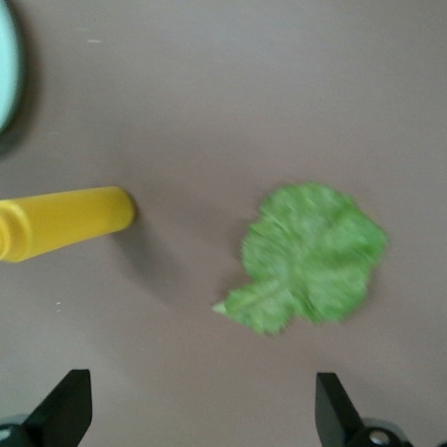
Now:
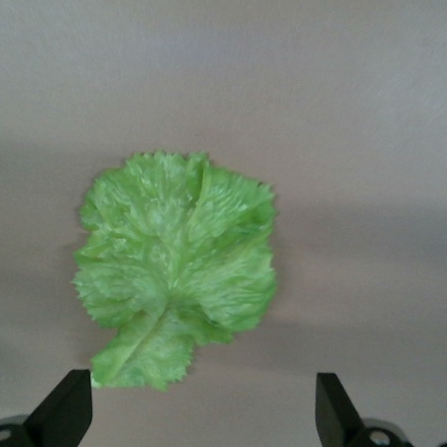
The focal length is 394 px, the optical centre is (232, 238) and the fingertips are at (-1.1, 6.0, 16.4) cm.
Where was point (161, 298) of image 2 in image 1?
[286, 274]
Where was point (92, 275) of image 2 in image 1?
[253, 241]
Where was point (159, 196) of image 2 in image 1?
[312, 211]
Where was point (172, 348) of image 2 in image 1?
[277, 310]
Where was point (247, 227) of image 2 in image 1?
[359, 253]
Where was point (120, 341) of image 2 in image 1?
[251, 288]
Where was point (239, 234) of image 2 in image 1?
[352, 255]
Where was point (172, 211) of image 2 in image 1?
[316, 224]
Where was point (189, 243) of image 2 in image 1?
[318, 248]
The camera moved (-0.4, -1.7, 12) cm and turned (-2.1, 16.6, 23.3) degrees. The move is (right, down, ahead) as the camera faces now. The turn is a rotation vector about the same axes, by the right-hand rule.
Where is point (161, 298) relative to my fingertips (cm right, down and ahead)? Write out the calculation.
Match in image 1: (286, 274)
Lens distortion: small
Corrected for the turn = (286, 274) rotated by (2.1, -16.6, -23.3) degrees = (181, 259)
Disparity in y = 259 − 298 = -39 px
Pixels from centre = 259 − 238 = 21 px
Depth = (focal length × move down − pixels from centre × move ahead) ÷ disparity = (394 × (-1.7) − 21 × 12) ÷ (-39) = (-669.8 − 252) ÷ (-39) = -921.8 ÷ (-39) = 23.6 cm
Right of the camera = (x − centre x) × depth ÷ focal length = (161 − 232) × 23.6 ÷ 394 = -4.3 cm
Down from the camera = (y − centre y) × depth ÷ focal length = (298 − 238) × 23.6 ÷ 394 = 3.6 cm
From the fingertips = (right, down, depth) − fingertips = (-4.3, 3.6, 23.6) − (-1.1, 6.0, 16.4) = (-3.2, -2.4, 7.2) cm
Between the fingers? no
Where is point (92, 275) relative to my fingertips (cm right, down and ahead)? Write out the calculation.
Match in image 1: (253, 241)
Lens distortion: small
Corrected for the turn = (253, 241) rotated by (2.1, -16.6, -23.3) degrees = (137, 241)
Disparity in x = 137 − 92 = 45 px
Pixels from centre = 137 − 232 = -95 px
Depth = (focal length × move right − pixels from centre × move ahead) ÷ disparity = (394 × (-0.4) − (-95) × 12) ÷ 45 = (-157.6 − (-1140)) ÷ 45 = 982.4 ÷ 45 = 21.8 cm
Right of the camera = (x − centre x) × depth ÷ focal length = (92 − 232) × 21.8 ÷ 394 = -7.7 cm
Down from the camera = (y − centre y) × depth ÷ focal length = (275 − 238) × 21.8 ÷ 394 = 2.0 cm
From the fingertips = (right, down, depth) − fingertips = (-7.7, 2.0, 21.8) − (-1.1, 6.0, 16.4) = (-6.6, -4.0, 5.4) cm
Between the fingers? no
